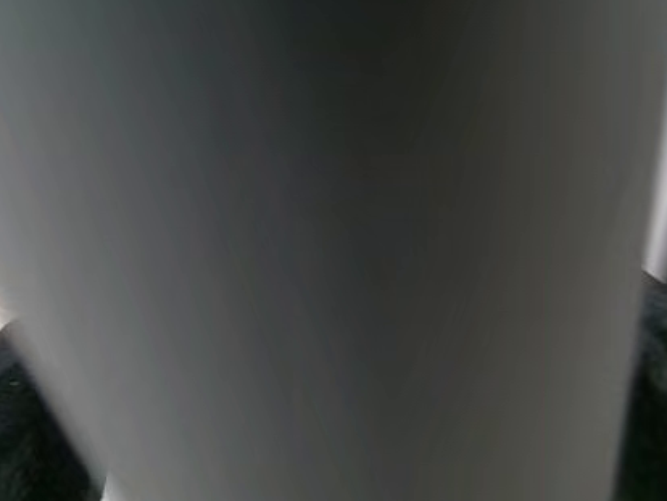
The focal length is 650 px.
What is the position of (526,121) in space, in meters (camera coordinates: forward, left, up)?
(0.046, -0.013, 0.009)

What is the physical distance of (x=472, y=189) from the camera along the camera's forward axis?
0.05 metres

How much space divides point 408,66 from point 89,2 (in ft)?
0.07

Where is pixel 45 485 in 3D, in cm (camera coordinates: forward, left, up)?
(6.6, 3.0, -2.4)

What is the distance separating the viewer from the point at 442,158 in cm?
4.5

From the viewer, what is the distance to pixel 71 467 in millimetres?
69

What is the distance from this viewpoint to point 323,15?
40 millimetres

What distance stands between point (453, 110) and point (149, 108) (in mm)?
21

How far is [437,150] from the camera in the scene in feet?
0.15

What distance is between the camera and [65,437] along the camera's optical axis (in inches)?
2.62

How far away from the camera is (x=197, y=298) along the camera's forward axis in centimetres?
5.0

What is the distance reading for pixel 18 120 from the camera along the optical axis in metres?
0.05

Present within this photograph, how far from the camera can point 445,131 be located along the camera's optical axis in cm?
4.4

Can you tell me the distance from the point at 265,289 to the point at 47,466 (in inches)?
1.39

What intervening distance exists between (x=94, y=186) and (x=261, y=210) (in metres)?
0.01

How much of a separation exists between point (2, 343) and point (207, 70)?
0.04 metres

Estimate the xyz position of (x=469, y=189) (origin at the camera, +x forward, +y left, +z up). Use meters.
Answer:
(0.046, -0.010, 0.004)

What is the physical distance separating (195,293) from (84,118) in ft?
0.05
